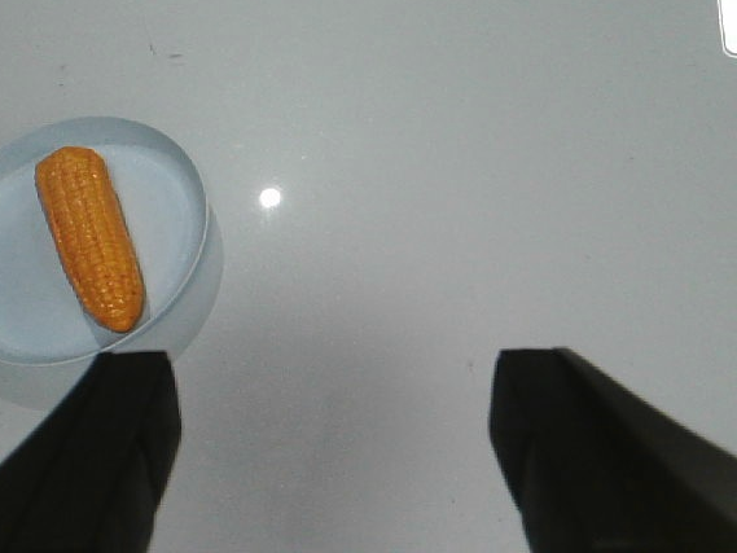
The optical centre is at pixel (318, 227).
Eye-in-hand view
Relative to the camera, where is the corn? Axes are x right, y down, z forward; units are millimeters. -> [-151, -17, 406]
